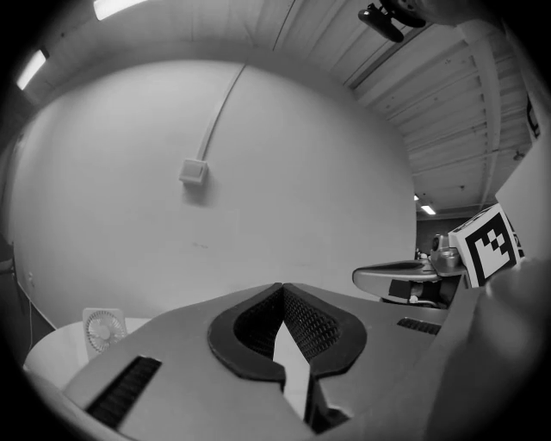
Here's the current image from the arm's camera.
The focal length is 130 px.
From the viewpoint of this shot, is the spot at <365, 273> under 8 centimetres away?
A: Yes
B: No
B: No
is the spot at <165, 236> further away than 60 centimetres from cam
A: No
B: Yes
A: No
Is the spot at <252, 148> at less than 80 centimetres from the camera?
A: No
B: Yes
B: Yes
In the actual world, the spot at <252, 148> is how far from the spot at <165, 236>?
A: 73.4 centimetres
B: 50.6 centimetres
B: 50.6 centimetres
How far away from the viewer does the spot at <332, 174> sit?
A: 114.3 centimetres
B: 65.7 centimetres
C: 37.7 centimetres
B: 65.7 centimetres
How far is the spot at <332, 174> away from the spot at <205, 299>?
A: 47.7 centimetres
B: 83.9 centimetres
B: 83.9 centimetres
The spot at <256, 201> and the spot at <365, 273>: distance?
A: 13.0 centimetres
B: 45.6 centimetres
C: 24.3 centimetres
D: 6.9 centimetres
B: 45.6 centimetres
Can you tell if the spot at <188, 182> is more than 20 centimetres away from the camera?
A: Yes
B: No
A: Yes
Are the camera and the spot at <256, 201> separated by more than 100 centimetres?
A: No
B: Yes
A: No
